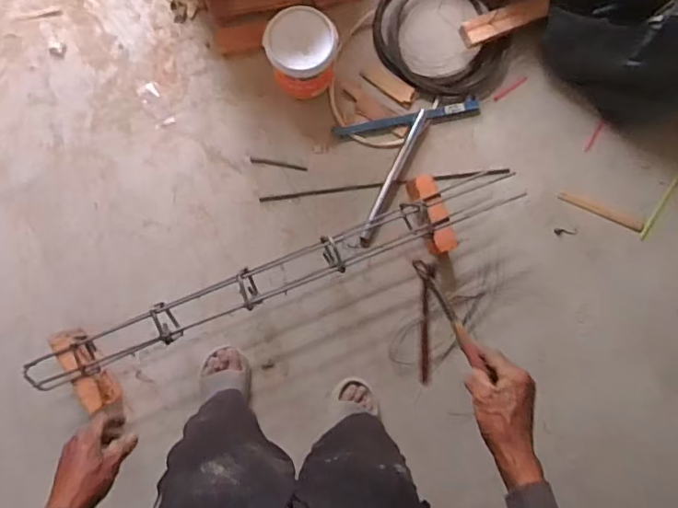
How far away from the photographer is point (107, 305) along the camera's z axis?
1.232 m

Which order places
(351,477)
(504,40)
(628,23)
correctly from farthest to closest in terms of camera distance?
(504,40), (628,23), (351,477)

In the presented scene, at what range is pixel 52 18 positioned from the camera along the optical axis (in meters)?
1.294

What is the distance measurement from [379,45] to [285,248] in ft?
1.810

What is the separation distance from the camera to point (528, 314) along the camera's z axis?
159.7cm

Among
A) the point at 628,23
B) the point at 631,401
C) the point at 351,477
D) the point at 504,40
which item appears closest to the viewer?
the point at 351,477

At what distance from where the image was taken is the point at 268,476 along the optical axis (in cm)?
59.1

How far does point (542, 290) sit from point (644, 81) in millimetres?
593

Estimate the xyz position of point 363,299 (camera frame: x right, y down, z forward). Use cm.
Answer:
(5.8, 10.8, 128.1)

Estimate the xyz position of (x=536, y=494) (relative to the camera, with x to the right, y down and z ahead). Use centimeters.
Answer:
(19.9, 24.3, 54.5)

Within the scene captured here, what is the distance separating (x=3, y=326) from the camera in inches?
48.01

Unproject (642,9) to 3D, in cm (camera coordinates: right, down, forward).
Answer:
(65.0, -52.4, 116.0)

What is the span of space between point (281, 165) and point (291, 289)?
0.301 metres

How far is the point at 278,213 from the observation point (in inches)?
51.24

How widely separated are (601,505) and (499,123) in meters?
1.186

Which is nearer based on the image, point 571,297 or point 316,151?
point 316,151

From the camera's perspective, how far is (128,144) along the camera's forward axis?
1.274 metres

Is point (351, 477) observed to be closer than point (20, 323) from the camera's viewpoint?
Yes

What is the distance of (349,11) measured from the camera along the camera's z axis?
4.290ft

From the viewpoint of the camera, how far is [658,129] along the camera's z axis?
1320 mm

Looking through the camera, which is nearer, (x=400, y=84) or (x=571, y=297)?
(x=400, y=84)

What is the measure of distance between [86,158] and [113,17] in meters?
0.350

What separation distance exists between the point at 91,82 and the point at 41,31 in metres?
0.171
